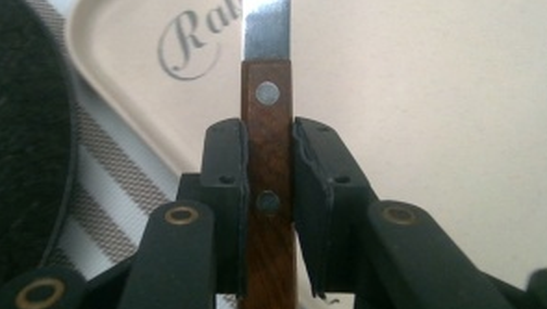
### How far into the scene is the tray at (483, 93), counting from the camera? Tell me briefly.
19.6 cm or so.

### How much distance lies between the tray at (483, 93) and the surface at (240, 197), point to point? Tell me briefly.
Around 16.2 cm.

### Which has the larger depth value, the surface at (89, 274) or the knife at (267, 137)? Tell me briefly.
The more distant is the surface at (89, 274).

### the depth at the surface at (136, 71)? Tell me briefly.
Close to 18.0 cm.

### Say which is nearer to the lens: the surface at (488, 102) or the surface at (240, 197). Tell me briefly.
The surface at (240, 197) is closer to the camera.

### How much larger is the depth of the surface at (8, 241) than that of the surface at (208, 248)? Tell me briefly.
It's 7.9 cm farther away.

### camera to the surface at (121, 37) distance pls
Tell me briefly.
The camera is 18.3 cm from the surface at (121, 37).

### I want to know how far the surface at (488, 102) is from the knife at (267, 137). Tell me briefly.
About 14.2 cm.

